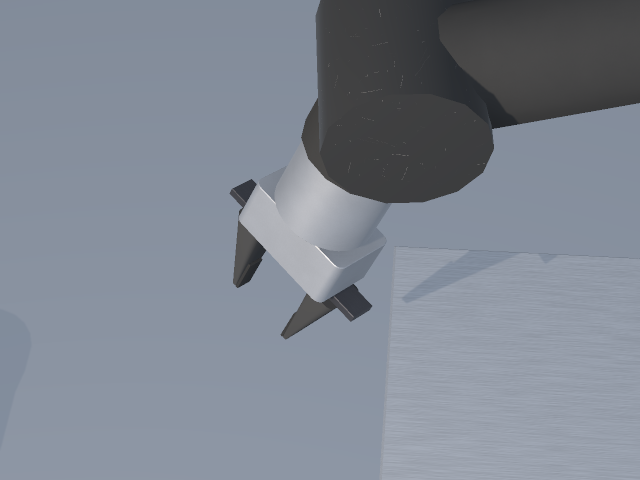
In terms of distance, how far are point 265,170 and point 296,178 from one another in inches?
50.07

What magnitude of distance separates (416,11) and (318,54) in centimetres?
7.8

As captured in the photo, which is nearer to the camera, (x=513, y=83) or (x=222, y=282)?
(x=513, y=83)

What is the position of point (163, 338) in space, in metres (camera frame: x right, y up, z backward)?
(-0.202, -0.127, -2.283)

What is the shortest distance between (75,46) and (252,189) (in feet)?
4.540

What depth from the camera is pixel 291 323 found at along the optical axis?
50.00 inches

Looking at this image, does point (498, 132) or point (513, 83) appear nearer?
point (513, 83)

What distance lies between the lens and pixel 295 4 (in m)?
2.634

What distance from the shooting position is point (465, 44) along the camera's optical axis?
1079 mm

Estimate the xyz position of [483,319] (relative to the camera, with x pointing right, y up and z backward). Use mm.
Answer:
(133, -65, -1439)

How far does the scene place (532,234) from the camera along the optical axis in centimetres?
237.2

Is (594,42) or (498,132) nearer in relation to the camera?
(594,42)

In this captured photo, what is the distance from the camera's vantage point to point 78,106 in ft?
8.273

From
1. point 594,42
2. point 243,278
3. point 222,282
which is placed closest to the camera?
point 594,42

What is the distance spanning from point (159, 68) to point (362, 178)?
1485mm

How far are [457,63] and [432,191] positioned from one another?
0.302 ft

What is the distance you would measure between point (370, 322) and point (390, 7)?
1.224 meters

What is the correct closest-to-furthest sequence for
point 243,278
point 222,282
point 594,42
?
1. point 594,42
2. point 243,278
3. point 222,282

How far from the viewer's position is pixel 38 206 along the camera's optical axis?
241.5 cm

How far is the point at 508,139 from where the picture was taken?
247.1cm

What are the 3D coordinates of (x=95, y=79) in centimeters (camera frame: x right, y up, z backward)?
(-32.4, 23.2, -255.2)

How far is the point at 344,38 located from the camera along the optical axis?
43.26 inches

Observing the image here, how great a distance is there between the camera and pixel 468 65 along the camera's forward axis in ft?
3.532
